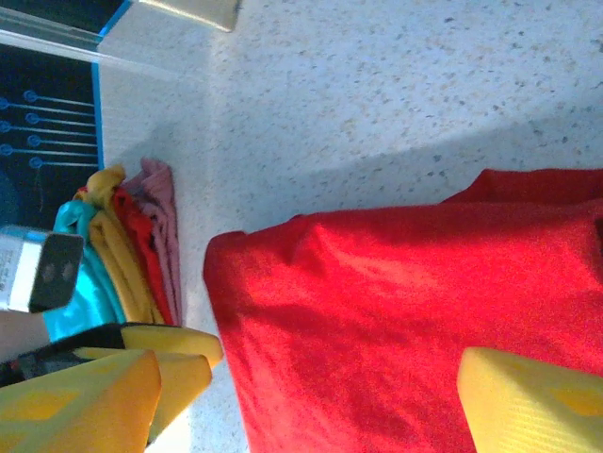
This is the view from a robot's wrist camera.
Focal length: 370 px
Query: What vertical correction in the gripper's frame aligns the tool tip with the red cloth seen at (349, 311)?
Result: down 6.0 centimetres
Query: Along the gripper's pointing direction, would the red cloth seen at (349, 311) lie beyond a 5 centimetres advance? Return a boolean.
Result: true
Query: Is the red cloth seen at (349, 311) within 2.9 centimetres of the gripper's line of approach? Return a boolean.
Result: false
